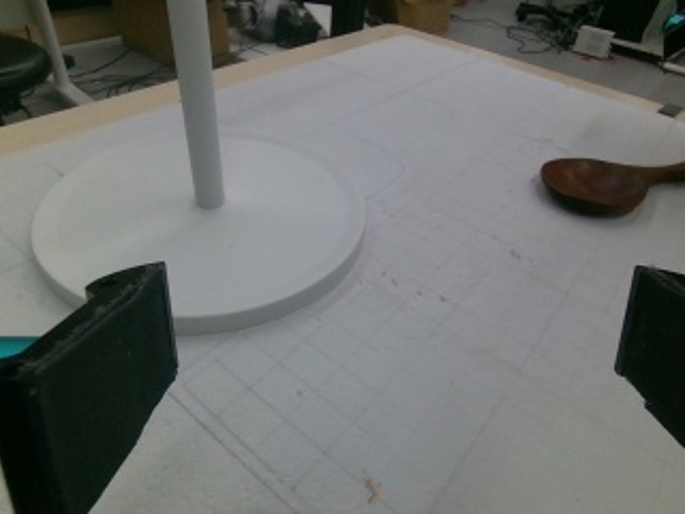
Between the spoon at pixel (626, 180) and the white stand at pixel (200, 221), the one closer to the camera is the white stand.
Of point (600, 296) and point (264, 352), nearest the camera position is point (264, 352).
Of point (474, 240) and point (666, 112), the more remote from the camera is point (666, 112).
